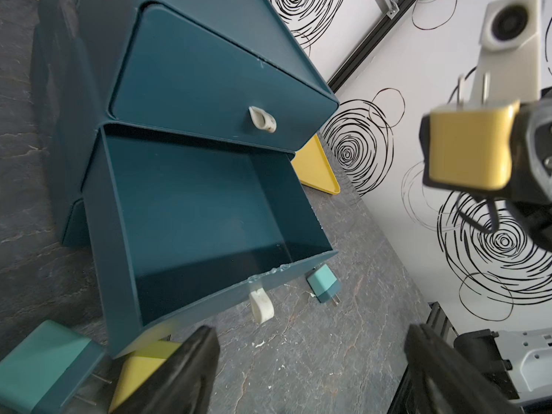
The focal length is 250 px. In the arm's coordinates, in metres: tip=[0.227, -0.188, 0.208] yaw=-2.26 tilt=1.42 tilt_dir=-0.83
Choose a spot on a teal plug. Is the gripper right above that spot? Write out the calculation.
Teal plug: pixel (35, 365)
Going straight down, the gripper lands: below the picture
Offset right in the picture ≈ -0.079 m
Offset up in the picture ≈ 0.019 m
Picture right, in the arm's axes = (cos(yaw), sin(yaw)) = (cos(-2.26), sin(-2.26)) = (-0.636, -0.772)
Picture up, in the arm's axes = (-sin(yaw), cos(yaw)) = (0.772, -0.636)
Move = offset right × picture right + offset up × picture up = -0.079 × (-0.636, -0.772) + 0.019 × (0.772, -0.636) = (0.065, 0.049) m
New position = tip + move = (0.227, -0.188) + (0.065, 0.049) = (0.292, -0.139) m
Length of the move = √(0.065² + 0.049²) = 0.081 m
Lined up (within 0.02 m)? 0.081 ≥ 0.02, so no
